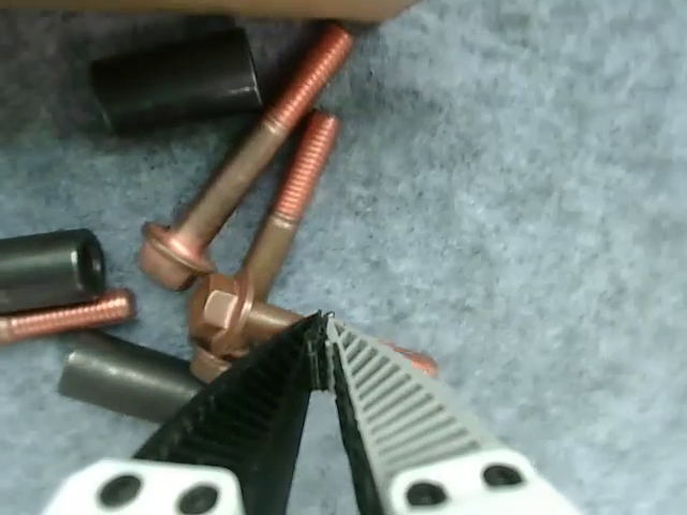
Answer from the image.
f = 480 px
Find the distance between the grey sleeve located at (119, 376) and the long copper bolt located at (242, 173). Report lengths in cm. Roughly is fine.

roughly 6 cm

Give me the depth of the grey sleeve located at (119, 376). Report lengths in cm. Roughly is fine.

Roughly 13 cm from the viewpoint.

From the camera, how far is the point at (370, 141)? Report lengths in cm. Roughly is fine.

It's about 13 cm away.

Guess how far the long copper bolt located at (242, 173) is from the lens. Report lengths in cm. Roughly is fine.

It's about 12 cm away.

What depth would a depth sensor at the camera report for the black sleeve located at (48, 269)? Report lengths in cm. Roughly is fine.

Around 11 cm.

